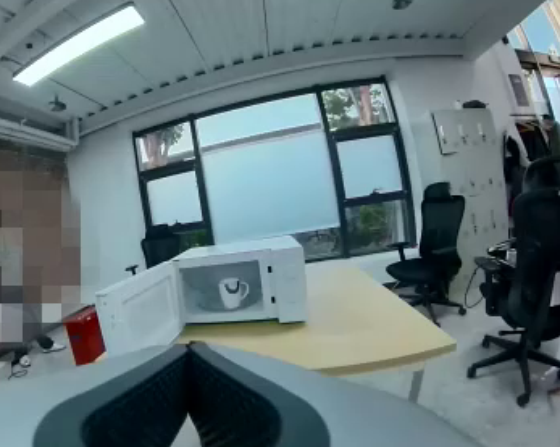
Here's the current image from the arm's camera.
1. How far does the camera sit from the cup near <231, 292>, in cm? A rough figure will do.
Depth: 82 centimetres.
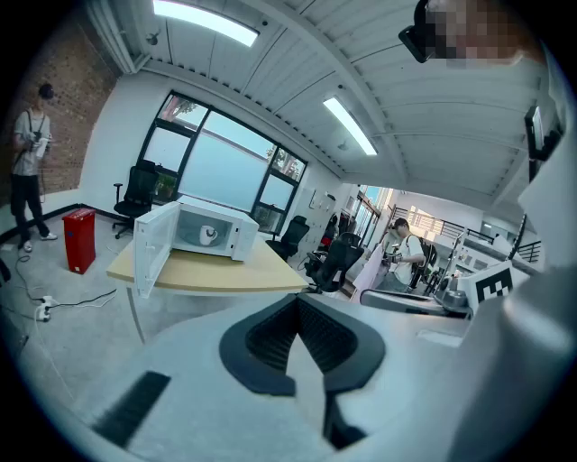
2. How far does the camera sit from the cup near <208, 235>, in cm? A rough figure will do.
Depth: 68 centimetres.
